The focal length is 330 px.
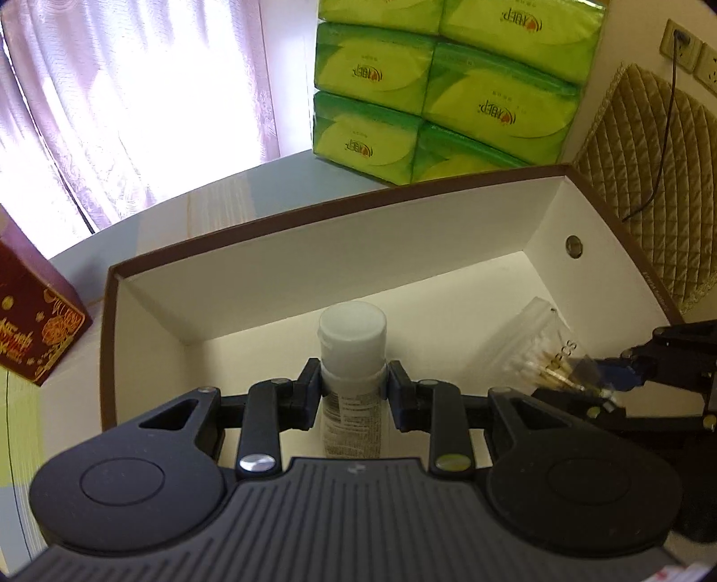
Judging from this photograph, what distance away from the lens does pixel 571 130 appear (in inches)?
8.72

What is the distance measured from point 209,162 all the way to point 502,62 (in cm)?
122.4

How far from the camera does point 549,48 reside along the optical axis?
0.584ft

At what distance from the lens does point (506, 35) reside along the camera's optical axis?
0.626ft

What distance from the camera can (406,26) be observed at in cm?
22.9

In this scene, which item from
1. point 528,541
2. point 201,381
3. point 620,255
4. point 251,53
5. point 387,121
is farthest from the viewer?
point 251,53

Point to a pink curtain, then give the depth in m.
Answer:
(135, 98), 0.786 m

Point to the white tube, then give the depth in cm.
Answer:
(352,376), 11.6 cm

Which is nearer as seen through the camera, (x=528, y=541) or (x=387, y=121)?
(x=528, y=541)

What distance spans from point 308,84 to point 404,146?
838mm

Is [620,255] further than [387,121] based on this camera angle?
No

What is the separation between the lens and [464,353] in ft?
0.848

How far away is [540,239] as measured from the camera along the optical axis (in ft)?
0.929

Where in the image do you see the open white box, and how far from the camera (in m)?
(314, 272), 0.231 m

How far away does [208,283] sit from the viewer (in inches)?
7.94

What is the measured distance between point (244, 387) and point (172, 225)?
0.214m

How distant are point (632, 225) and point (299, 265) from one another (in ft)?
2.259

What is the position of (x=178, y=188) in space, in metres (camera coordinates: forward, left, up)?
(1.180, 0.727, 0.401)

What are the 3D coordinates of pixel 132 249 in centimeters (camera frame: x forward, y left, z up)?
(31.6, 25.5, 4.3)

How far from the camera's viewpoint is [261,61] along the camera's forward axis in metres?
0.911
